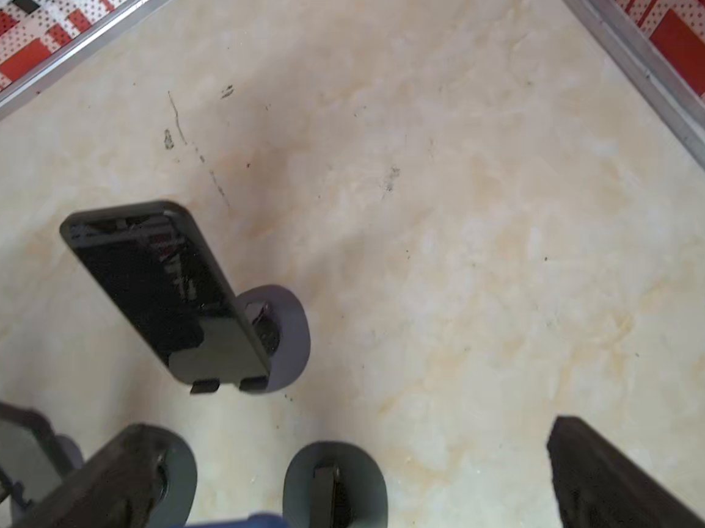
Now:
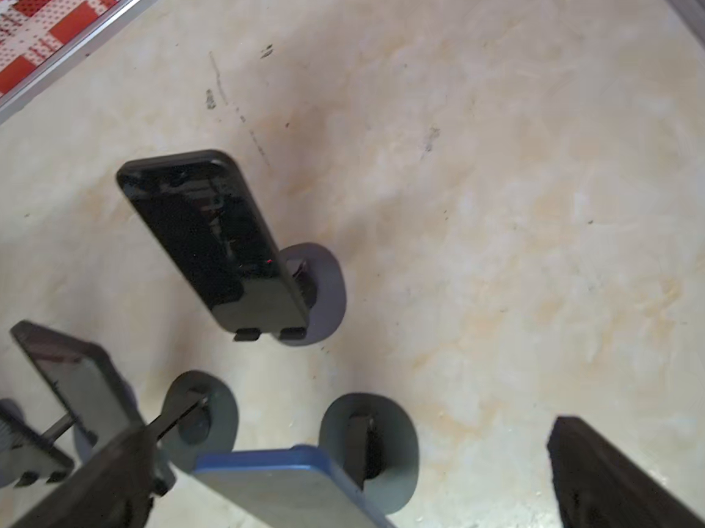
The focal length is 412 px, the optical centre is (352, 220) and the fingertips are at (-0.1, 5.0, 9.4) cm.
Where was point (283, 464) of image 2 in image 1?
out of view
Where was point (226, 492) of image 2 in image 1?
out of view
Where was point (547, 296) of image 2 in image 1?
[509, 333]
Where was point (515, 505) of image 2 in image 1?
out of view
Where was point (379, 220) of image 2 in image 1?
[343, 259]
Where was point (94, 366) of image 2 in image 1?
[32, 436]
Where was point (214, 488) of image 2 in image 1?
out of view
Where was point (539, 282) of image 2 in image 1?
[500, 320]
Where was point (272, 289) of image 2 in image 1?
[231, 335]
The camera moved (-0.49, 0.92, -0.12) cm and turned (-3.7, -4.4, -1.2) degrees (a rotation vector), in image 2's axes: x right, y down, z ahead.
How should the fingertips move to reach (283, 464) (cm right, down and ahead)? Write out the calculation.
Match in image 1: out of view, so can't triangulate
Estimated depth ~ 17.9 cm
Right of the camera ~ -3.0 cm
Down from the camera ~ 10.0 cm
From the fingertips = (right, down, depth) - fingertips = (-3.0, 10.0, 17.9) - (-0.1, 5.0, 9.4) = (-2.9, 5.0, 8.5) cm
Between the fingers? no
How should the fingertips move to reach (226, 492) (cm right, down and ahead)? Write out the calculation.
Match in image 1: out of view, so can't triangulate
Estimated depth ~ 20.7 cm
Right of the camera ~ -6.4 cm
Down from the camera ~ 12.8 cm
From the fingertips = (right, down, depth) - fingertips = (-6.4, 12.8, 20.7) - (-0.1, 5.0, 9.4) = (-6.3, 7.8, 11.3) cm
Between the fingers? no
